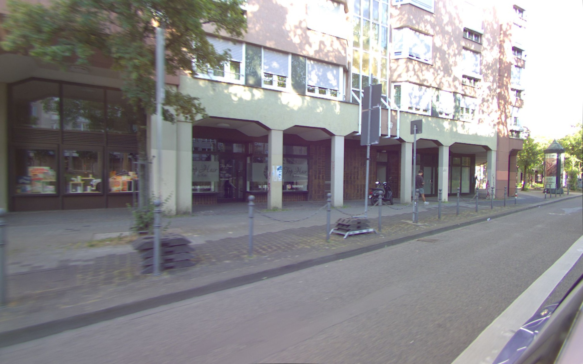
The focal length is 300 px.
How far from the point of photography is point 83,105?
48.7 feet

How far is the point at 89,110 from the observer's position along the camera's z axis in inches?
637

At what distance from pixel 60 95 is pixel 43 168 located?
12.4ft

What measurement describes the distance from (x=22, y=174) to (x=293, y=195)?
37.5ft

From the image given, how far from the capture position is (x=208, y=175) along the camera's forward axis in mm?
13088

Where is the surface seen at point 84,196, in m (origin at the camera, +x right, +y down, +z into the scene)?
(-7.51, 0.62, 11.18)

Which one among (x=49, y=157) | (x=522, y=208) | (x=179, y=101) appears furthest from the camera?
(x=522, y=208)

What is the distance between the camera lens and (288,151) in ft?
57.5

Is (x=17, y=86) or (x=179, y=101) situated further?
(x=17, y=86)

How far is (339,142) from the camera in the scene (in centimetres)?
1345

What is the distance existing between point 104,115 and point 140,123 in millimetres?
6029

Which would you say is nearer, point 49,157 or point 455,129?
point 49,157

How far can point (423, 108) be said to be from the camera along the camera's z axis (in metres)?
16.3

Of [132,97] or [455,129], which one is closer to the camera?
[132,97]

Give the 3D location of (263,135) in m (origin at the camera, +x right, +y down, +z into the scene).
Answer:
(-1.15, -1.95, 14.32)

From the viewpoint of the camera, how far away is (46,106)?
15.2 metres

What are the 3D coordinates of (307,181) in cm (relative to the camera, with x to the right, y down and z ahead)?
(105, 15, 1579)

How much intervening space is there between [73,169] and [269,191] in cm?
743

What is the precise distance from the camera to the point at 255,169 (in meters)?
14.1

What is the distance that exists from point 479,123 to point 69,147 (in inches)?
833

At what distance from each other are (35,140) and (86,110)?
20.9 ft

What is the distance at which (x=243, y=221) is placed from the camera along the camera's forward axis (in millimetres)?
8989

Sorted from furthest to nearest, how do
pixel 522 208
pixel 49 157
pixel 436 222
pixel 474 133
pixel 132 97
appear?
pixel 474 133 > pixel 522 208 > pixel 49 157 > pixel 436 222 > pixel 132 97
